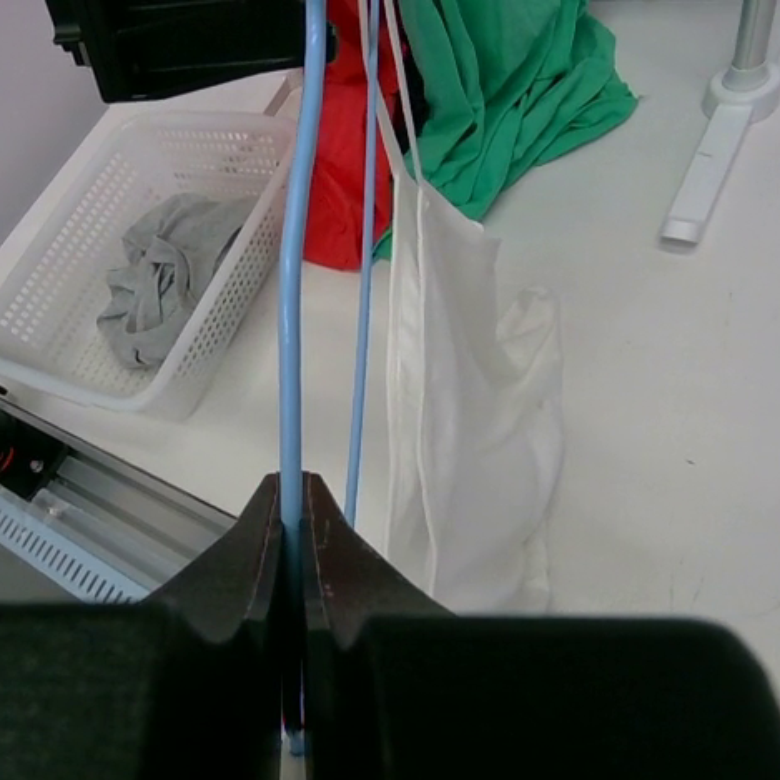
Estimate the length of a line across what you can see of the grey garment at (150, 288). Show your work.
True span ≈ 19.2 cm
Endpoints: (115, 351), (203, 196)
Apparent span = √((203 - 115)² + (351 - 196)²) = 178 px
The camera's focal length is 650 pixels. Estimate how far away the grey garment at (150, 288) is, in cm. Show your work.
Depth = focal length · true span / apparent span = 650 · 19.2 / 178 = 70.1 cm
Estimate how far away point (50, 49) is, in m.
0.952
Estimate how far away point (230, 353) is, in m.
0.676
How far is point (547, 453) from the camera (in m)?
0.505
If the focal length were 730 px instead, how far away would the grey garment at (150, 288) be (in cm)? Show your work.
Depth = focal length · true span / apparent span = 730 · 19.2 / 178 = 78.7 cm
